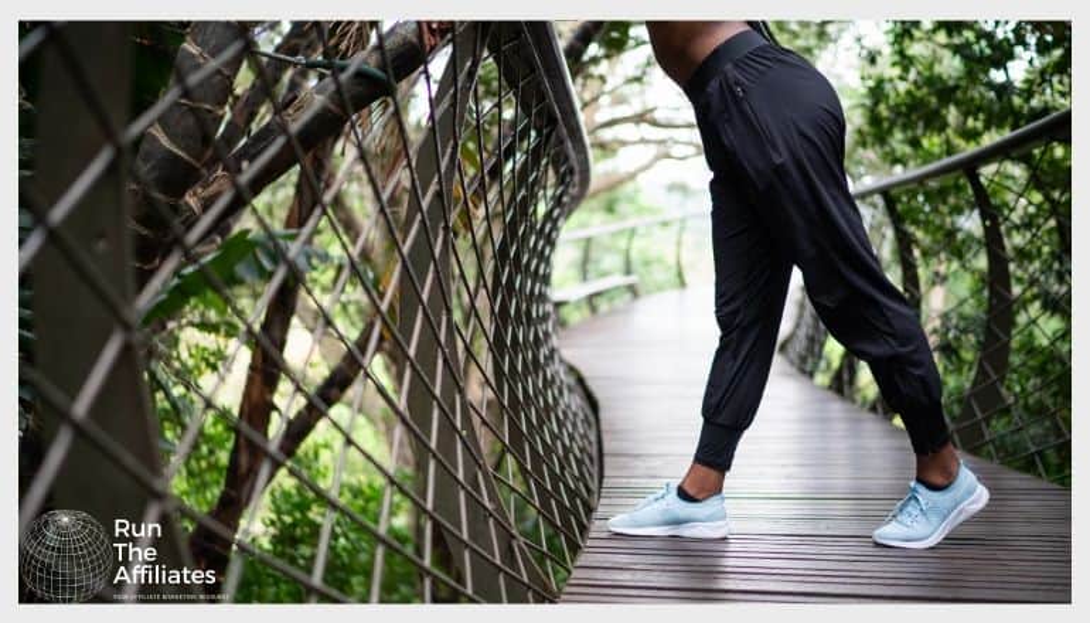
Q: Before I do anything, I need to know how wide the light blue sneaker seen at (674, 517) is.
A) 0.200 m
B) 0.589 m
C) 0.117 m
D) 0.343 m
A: C)
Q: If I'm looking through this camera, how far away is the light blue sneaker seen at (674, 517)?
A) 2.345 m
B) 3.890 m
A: B)
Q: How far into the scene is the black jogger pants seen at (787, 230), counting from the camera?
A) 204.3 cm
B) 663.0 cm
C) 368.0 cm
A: C)
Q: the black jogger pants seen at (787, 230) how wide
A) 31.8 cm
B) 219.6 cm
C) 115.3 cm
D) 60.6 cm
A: A)
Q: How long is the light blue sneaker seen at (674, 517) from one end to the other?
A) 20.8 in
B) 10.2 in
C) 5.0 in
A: B)
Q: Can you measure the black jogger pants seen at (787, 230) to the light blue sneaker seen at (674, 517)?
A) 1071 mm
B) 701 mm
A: B)
